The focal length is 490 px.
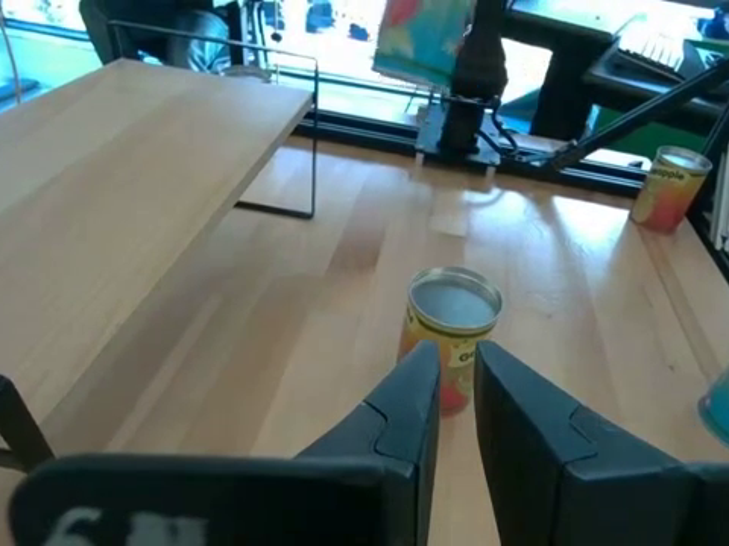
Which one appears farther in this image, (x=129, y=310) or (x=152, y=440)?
(x=152, y=440)

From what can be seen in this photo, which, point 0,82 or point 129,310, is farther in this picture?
point 0,82

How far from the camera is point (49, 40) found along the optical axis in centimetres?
345.1

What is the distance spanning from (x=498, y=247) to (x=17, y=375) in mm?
480

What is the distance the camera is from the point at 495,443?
0.083m

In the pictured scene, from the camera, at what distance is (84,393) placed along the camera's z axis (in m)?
0.213

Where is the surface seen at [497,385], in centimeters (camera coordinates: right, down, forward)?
(2.2, 1.9, 8.1)

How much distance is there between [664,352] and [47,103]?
0.586 meters

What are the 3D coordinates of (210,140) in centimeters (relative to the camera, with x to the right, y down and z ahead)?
(-11.6, -10.1, 38.7)

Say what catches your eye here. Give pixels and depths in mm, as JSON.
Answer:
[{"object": "can", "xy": [448, 316], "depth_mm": 329}]

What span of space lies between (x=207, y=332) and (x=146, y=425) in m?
0.095

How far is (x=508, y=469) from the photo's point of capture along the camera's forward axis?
76 mm

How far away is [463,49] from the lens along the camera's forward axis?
2.050 ft

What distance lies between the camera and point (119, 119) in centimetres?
40.0

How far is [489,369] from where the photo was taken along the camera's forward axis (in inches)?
3.44

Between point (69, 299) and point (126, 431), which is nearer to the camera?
point (69, 299)

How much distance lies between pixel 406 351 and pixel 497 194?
1.298ft

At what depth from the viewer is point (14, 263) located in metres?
0.259
